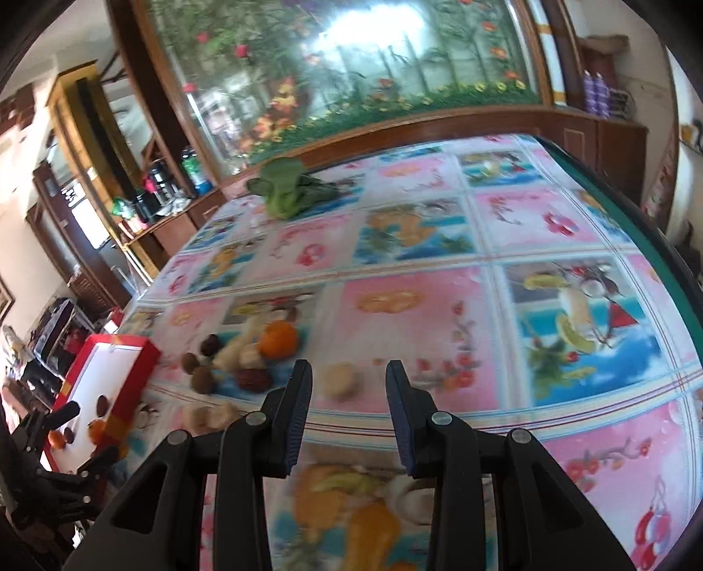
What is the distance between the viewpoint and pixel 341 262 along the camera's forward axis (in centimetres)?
28.1

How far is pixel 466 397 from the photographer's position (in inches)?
5.54

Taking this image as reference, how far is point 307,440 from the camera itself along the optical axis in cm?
15.3

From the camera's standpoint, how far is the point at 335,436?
150 mm

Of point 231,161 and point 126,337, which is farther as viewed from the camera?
point 231,161

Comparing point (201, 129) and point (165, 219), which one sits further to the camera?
point (165, 219)

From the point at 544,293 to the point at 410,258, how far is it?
0.415 ft

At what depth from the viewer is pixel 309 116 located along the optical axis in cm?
107.1

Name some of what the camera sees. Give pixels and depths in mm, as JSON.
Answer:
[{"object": "tablecloth", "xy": [418, 316], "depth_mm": 197}]

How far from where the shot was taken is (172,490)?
0.04 meters

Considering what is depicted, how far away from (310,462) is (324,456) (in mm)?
10

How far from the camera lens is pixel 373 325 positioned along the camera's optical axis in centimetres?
20.6

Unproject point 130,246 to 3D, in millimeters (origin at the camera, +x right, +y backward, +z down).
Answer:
(-1707, -1589, -399)

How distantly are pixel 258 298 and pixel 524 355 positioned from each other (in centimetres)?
25.7

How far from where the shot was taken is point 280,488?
0.13 metres

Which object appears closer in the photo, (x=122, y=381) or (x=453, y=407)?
(x=453, y=407)

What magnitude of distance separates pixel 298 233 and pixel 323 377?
0.24 m

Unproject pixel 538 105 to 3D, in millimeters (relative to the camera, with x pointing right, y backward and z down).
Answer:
(853, -751, -862)
